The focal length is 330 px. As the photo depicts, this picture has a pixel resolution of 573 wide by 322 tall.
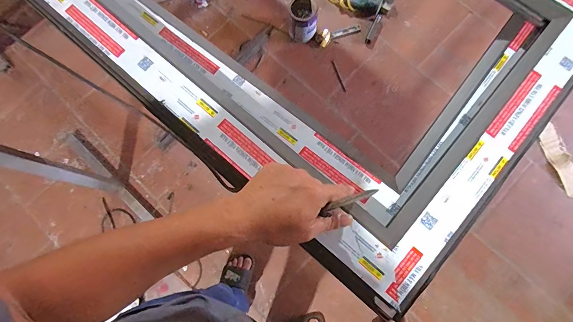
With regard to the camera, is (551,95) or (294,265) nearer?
(551,95)

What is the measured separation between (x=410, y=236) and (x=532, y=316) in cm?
119.9

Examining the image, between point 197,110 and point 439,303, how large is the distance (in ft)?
4.110

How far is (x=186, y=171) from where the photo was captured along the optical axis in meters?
1.407

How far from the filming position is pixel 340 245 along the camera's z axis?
1.360 feet

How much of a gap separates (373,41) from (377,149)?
0.524 meters

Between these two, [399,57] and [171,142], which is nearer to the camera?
[171,142]

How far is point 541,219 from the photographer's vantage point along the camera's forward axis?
1322mm

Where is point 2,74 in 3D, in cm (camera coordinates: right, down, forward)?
(-119.1, -36.3, 138.1)

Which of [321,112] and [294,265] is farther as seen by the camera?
[321,112]

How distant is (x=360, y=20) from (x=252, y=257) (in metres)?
1.166

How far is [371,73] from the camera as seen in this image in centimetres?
147.3

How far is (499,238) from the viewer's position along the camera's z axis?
51.62 inches

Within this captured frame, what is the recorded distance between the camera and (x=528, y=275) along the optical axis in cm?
124.1

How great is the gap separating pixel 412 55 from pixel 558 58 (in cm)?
110.7

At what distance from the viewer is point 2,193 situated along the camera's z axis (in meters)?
1.298

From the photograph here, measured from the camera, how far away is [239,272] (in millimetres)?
1240

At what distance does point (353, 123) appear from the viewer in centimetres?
143.0

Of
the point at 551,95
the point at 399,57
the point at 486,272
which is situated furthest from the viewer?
the point at 399,57

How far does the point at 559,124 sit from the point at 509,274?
69.3 centimetres

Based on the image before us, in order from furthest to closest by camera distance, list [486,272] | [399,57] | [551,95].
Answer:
1. [399,57]
2. [486,272]
3. [551,95]

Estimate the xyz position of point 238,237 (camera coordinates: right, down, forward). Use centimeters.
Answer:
(-5.1, 7.9, 34.3)

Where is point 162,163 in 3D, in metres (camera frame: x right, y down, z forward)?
(-0.517, 0.012, 1.374)
